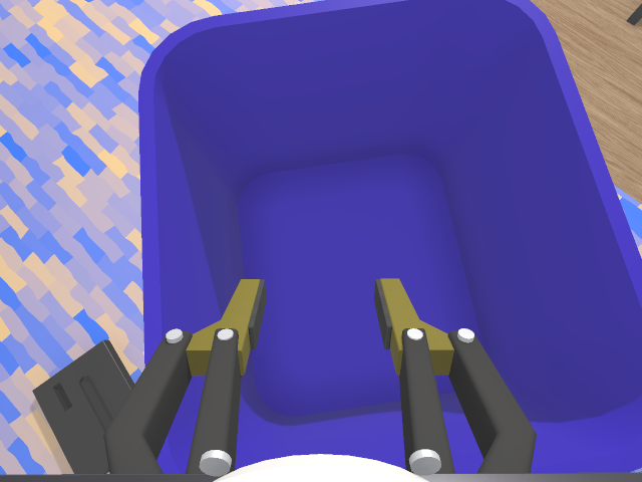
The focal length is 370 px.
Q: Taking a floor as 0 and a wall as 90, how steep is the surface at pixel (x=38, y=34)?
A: approx. 0°
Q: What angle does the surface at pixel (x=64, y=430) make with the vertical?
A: approx. 90°
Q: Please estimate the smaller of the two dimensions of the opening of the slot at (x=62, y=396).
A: approx. 0.3 inches
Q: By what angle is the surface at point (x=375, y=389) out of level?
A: approx. 0°
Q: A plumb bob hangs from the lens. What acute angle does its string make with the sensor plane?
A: approx. 75°
